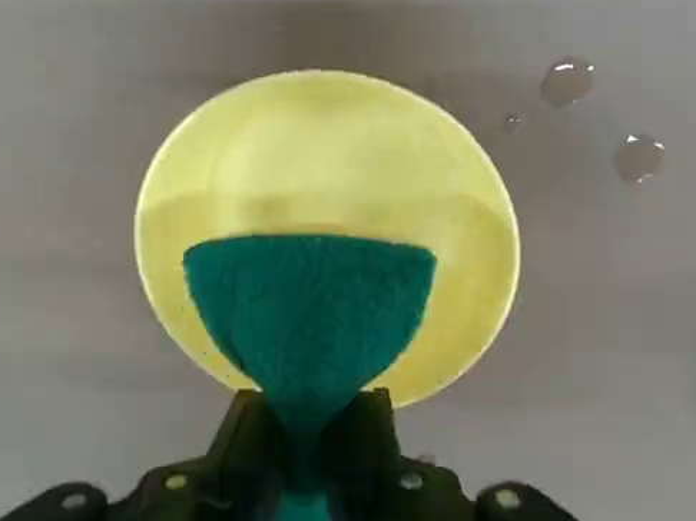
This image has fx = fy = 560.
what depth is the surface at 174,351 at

around 24.7 centimeters

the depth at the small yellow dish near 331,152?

around 19.0 centimeters

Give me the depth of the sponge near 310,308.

around 13.0 centimeters

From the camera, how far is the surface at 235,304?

around 13.1 centimeters

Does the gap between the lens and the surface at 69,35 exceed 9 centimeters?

yes

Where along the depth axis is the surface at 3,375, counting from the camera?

around 26.2 centimeters

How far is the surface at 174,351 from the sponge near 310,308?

around 13.9 centimeters

